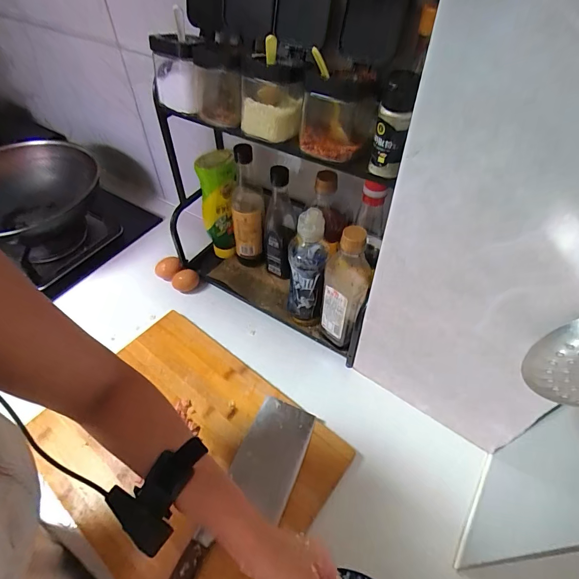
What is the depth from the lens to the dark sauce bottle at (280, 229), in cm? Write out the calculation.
Edge pixels: (286, 167), (276, 276)
Real span across the view ~ 20.6 cm
Span in the image = sqrt((286 - 276)**2 + (276 - 167)**2) = 109 px
Focal length ~ 370 px
Depth = focal length * real span / span in the image = 370 * 20.6 / 109 = 69.9 cm
